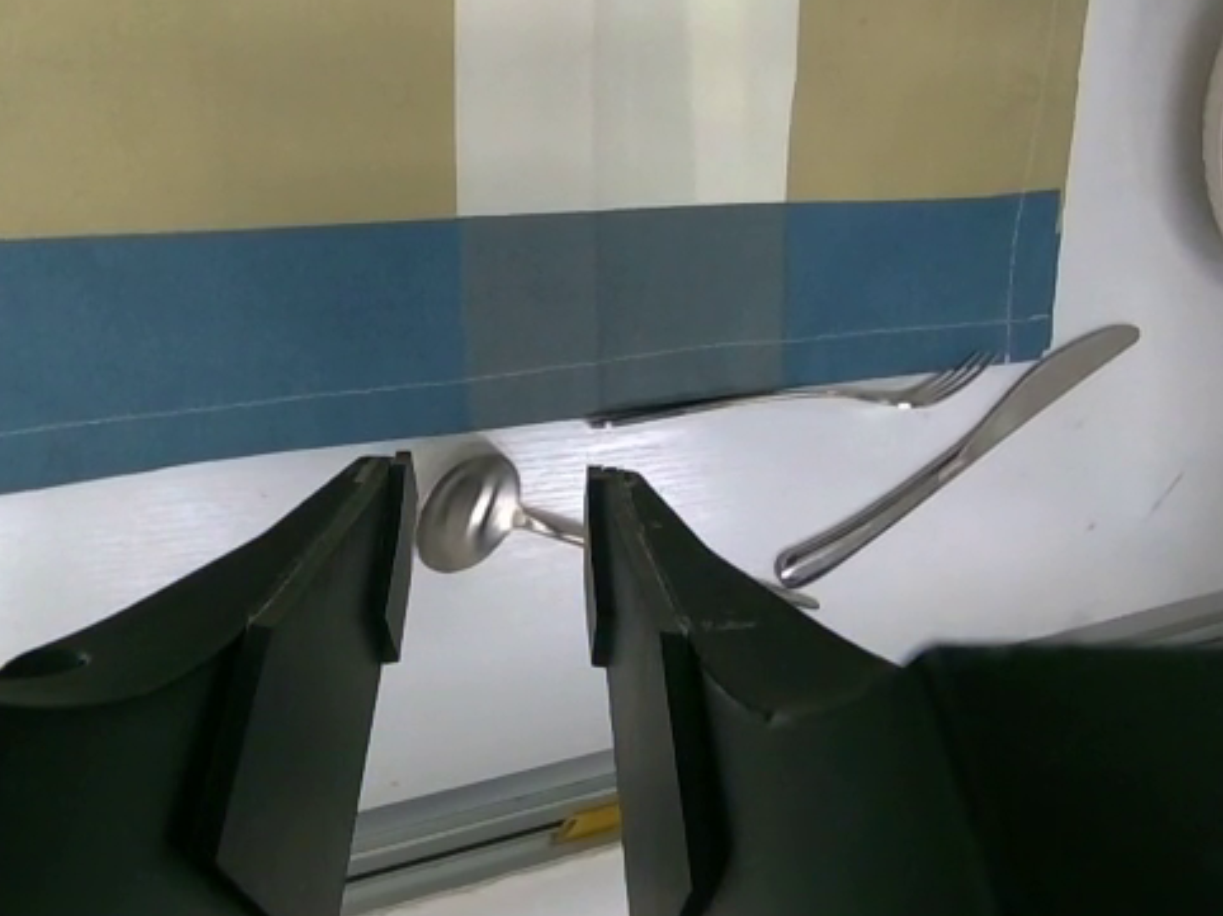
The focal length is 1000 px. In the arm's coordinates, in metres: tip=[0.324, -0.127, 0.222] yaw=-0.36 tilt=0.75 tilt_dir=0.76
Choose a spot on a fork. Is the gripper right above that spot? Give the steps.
Fork: at (813, 394)
Where the gripper would land: (286, 298)
Error right in the picture ≈ 0.217 m
Error up in the picture ≈ -0.051 m
Picture right, in the arm's axes = (cos(yaw), sin(yaw)) = (cos(-0.36), sin(-0.36)) = (0.936, -0.352)
Picture up, in the arm's axes = (-sin(yaw), cos(yaw)) = (0.352, 0.936)
Move = error right · picture right + error up · picture up = 0.217 · (0.936, -0.352) + (-0.051) · (0.352, 0.936) = (0.185, -0.124) m
Goal = tip + move = (0.324, -0.127) + (0.185, -0.124) = (0.509, -0.251) m
Distance to move = √(0.185² + (-0.124)²) = 0.223 m
Lined up (within 0.02 m)? 0.223 ≥ 0.02, so no
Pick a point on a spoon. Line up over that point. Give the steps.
Spoon: at (463, 508)
Where the gripper would land: (286, 298)
Error right in the picture ≈ 0.059 m
Error up in the picture ≈ -0.079 m
Picture right, in the arm's axes = (cos(yaw), sin(yaw)) = (cos(-0.36), sin(-0.36)) = (0.936, -0.352)
Picture up, in the arm's axes = (-sin(yaw), cos(yaw)) = (0.352, 0.936)
Move = error right · picture right + error up · picture up = 0.059 · (0.936, -0.352) + (-0.079) · (0.352, 0.936) = (0.027, -0.095) m
Goal = tip + move = (0.324, -0.127) + (0.027, -0.095) = (0.351, -0.222) m
Distance to move = √(0.027² + (-0.095)²) = 0.099 m
Already lined up (within 0.02 m)? 0.099 ≥ 0.02, so no
